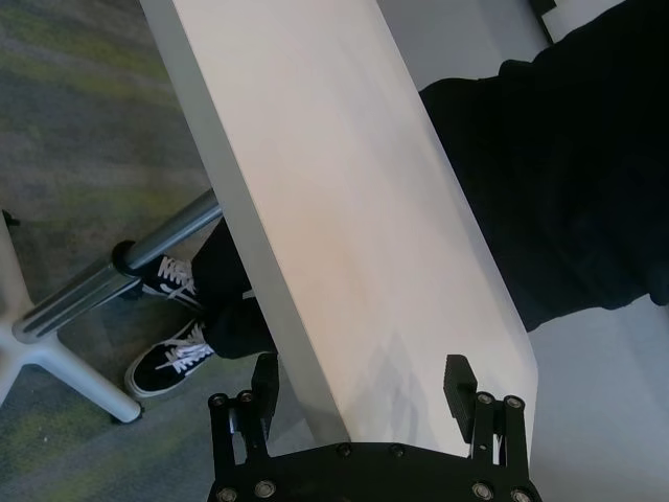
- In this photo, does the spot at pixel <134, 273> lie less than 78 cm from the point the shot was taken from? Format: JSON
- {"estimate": true}
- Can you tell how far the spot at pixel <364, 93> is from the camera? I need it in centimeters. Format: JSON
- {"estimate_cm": 31}
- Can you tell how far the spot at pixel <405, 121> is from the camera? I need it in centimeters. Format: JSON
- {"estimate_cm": 39}
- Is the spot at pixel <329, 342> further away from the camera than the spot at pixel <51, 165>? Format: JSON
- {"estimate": false}
